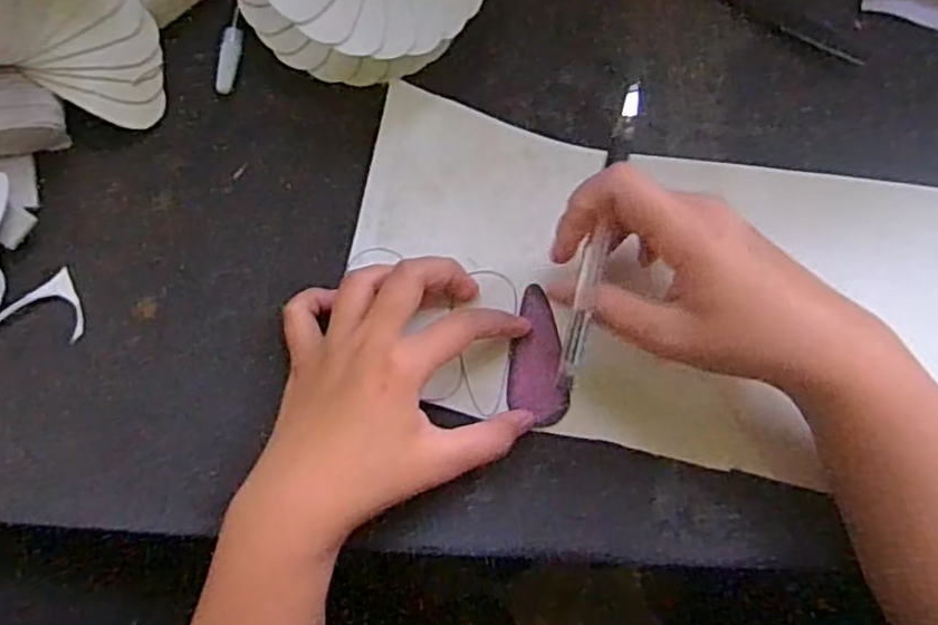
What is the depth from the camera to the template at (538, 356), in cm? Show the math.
Edges: (543, 291), (535, 428)
Real size parallel to the image plane ≈ 6.9 cm
Apparent size = √((543 - 535)² + (428 - 291)²) = 137 px
Focal length ≈ 740 px
Depth = focal length × real size / apparent size = 740 × 6.9 / 137 = 37.3 cm
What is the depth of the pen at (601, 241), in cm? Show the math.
Edges: (639, 85), (560, 375)
Real size parallel to the image plane ≈ 13.2 cm
Apparent size = √((639 - 560)² + (375 - 85)²) = 301 px
Depth = focal length × real size / apparent size = 740 × 13.2 / 301 = 32.5 cm
